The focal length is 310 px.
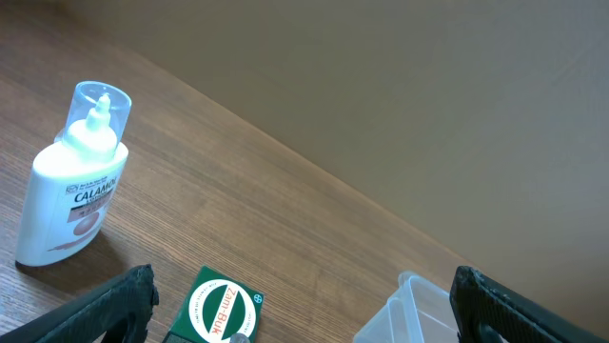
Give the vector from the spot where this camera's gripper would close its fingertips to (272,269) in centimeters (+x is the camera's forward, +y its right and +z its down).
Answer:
(24.6, -3.5, 7.3)

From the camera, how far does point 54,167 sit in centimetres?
17.9

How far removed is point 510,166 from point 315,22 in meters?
0.45

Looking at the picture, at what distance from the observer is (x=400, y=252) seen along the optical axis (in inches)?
21.14

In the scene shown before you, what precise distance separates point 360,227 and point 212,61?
404mm

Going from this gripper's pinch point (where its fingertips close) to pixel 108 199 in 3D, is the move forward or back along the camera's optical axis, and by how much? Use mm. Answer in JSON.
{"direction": "forward", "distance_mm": 139}

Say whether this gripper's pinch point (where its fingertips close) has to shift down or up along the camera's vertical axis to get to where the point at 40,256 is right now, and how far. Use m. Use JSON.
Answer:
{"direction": "down", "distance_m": 0.025}

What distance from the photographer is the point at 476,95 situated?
538mm

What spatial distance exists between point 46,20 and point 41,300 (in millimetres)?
502

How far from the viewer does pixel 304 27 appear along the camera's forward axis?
0.53 meters

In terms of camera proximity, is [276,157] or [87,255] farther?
[276,157]

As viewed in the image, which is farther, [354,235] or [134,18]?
[134,18]

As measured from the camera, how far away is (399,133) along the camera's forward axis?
585mm

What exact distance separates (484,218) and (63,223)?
0.69m

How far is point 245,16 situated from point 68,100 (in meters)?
0.31

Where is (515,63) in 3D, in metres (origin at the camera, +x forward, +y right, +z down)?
(0.508, 0.349, -0.181)

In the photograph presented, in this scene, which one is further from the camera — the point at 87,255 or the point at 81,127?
the point at 87,255

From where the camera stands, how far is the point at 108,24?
0.57 metres

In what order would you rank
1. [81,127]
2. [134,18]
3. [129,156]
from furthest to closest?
[134,18]
[129,156]
[81,127]

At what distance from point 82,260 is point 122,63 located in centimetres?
40.6

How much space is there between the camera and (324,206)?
0.52 m

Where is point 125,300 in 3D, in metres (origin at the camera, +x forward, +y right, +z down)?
(0.080, -0.047, 0.034)

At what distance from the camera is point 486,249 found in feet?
2.18

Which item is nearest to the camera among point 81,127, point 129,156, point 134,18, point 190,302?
point 81,127

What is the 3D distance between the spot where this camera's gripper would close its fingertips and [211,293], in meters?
0.18

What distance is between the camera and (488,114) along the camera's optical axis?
548 mm

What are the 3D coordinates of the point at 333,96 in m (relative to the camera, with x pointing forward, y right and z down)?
(0.571, 0.052, -0.139)
